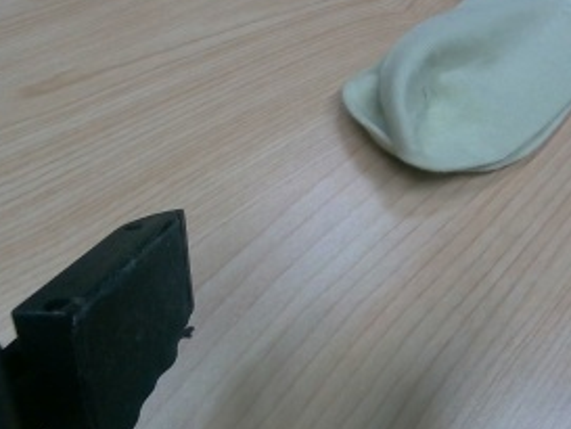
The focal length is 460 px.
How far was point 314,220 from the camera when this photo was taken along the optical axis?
0.502ft

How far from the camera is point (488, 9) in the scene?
200 mm

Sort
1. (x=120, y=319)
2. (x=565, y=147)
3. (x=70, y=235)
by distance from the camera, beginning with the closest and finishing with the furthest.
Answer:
(x=120, y=319), (x=70, y=235), (x=565, y=147)

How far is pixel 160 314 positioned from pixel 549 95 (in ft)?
0.607

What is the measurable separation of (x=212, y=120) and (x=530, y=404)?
14.4cm

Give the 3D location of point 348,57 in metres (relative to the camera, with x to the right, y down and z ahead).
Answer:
(0.029, -0.071, 0.204)

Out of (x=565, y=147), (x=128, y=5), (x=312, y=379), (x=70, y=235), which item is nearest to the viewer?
(x=312, y=379)

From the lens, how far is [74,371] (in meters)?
0.064

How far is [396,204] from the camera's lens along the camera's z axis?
158mm

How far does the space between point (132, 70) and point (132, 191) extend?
6.3 centimetres

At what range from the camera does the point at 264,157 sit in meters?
0.169

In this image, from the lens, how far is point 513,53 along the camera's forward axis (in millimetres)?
196

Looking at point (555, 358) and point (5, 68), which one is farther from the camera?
point (5, 68)

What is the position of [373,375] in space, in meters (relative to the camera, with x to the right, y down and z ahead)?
(0.025, 0.045, 0.124)

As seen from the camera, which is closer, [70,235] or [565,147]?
[70,235]

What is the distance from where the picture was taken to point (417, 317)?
0.439 ft

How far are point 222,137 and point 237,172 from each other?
0.060ft

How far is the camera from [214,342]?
0.129m

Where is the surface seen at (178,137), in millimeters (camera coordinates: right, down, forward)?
(-38, -28, 173)

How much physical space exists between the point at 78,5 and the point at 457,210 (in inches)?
7.48

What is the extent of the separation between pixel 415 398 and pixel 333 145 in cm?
9.5

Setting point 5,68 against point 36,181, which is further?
point 5,68

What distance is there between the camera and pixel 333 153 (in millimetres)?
171
